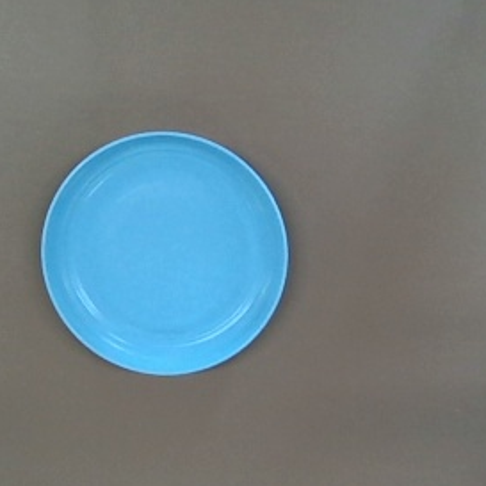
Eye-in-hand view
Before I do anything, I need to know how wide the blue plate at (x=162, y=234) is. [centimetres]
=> I'd put it at 20.0 centimetres.
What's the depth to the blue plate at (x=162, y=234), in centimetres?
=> Approximately 56.7 centimetres.
